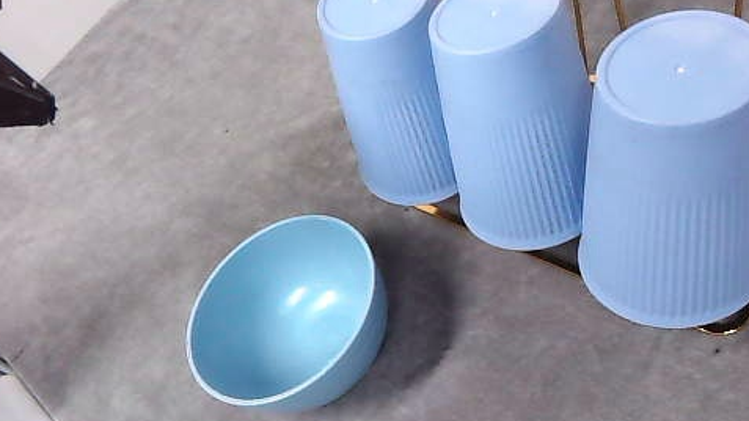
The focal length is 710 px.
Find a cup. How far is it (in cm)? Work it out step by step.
Pixel: (675, 244)
Opposite edges: (673, 327), (680, 12)
Size in pixels = sqrt((680 - 673)**2 + (327 - 12)**2) = 315 px
Real size ~ 12.4 cm
Distance = focal length * real size / size in pixels = 710 * 12.4 / 315 = 27.9 cm
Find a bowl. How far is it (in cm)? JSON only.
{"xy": [284, 330], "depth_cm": 43.9}
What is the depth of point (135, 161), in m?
0.63
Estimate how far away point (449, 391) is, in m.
0.39
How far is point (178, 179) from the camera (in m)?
0.59
